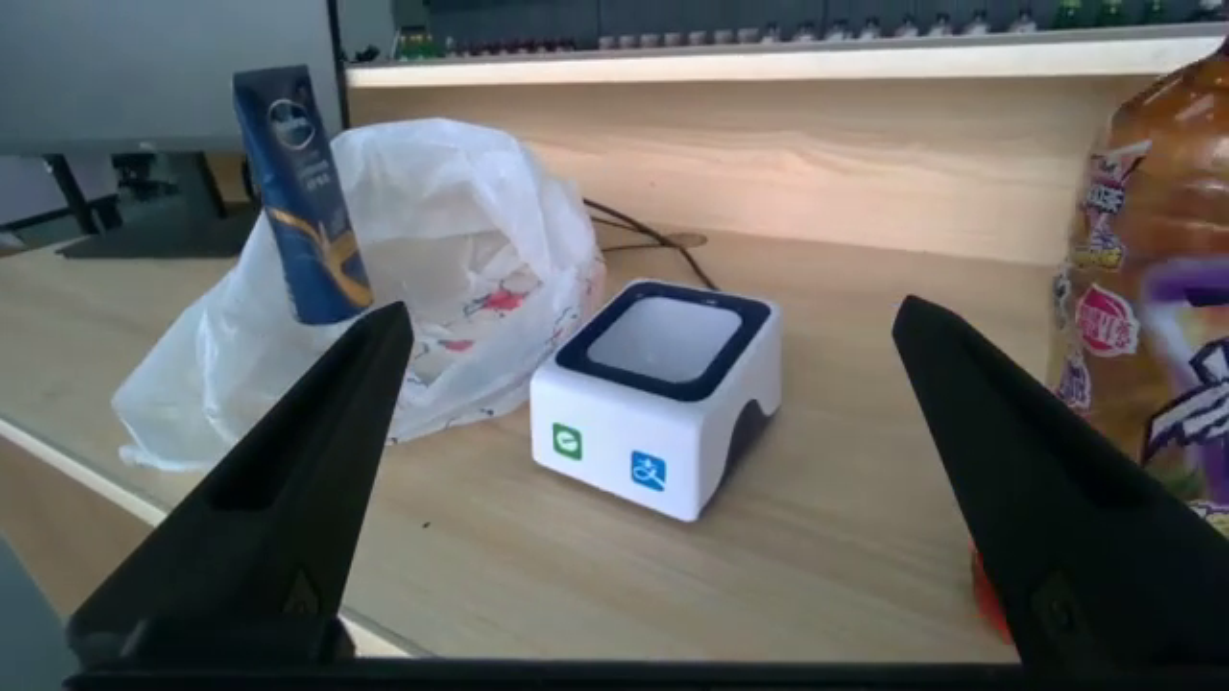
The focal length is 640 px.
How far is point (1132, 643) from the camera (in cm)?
6.8
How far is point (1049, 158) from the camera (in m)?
0.480
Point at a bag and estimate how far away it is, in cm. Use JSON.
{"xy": [471, 223], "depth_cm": 55.1}
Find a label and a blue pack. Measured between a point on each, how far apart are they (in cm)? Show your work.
Label: at (1107, 323), depth ≈ 16.9 cm
Blue pack: at (275, 98), depth ≈ 40.3 cm
Gap in the image plane ≈ 37.8 cm
Depth gap = 40.3 - 16.9 = 23.4 cm
Straight-line distance = sqrt(gap in the image plane^2 + depth gap^2) = sqrt(37.8^2 + 23.4^2) = 44.5 cm
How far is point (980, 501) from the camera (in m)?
0.094
